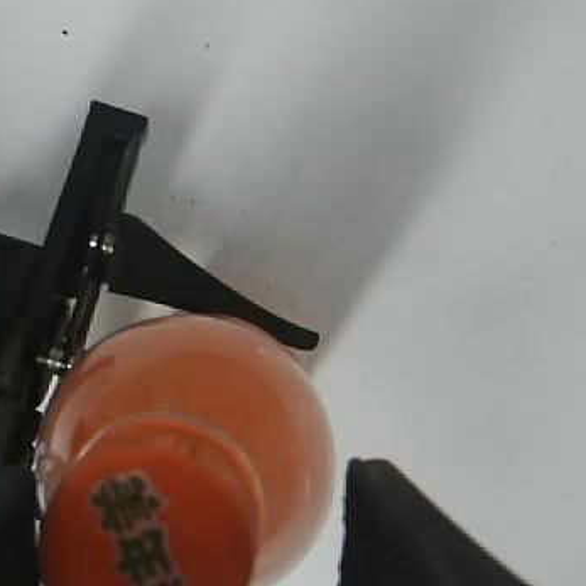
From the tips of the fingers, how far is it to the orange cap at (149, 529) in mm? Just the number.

14

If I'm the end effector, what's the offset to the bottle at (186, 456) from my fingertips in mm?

left: 1 / up: 15 / back: 6

